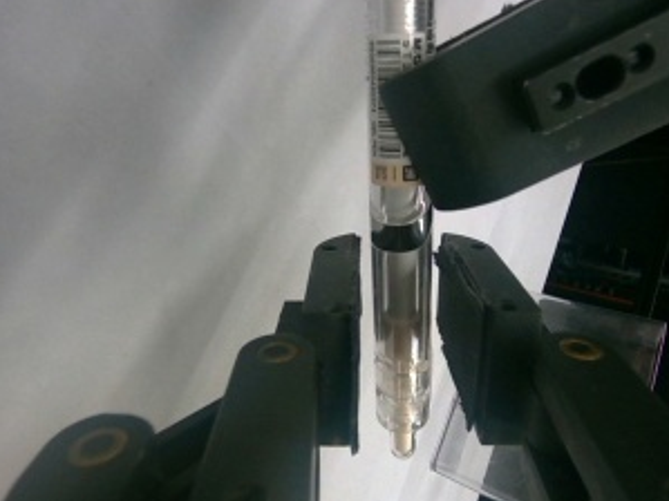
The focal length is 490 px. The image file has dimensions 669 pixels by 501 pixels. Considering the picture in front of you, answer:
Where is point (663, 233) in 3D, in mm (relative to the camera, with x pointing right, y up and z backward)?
(916, 47, -1303)

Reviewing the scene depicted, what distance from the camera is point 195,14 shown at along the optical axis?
0.102 meters

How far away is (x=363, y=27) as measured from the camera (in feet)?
0.483

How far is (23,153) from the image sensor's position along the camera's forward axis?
0.082 metres

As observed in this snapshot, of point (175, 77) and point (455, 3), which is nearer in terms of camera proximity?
point (175, 77)

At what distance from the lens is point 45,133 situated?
84mm

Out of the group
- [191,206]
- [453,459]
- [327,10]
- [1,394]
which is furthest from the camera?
[453,459]

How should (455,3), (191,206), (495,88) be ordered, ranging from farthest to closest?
(455,3) → (191,206) → (495,88)

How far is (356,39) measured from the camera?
146mm

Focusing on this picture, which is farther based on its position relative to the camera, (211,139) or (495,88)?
(211,139)

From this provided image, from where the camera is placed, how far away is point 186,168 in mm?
108

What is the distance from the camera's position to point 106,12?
88 mm

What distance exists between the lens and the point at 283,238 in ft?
0.455

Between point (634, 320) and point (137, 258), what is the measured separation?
0.276 metres

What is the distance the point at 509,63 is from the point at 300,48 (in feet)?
0.247

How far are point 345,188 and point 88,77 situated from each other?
0.281ft

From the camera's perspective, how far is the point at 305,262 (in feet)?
0.490

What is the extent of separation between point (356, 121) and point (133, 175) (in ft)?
0.256

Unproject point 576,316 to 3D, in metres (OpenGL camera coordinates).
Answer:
(0.146, -0.040, -0.286)

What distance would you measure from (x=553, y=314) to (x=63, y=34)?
28.3 centimetres

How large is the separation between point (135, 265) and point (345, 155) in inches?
2.98

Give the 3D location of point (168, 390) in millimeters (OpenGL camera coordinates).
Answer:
(-39, -33, -118)

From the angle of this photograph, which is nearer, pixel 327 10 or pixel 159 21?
pixel 159 21
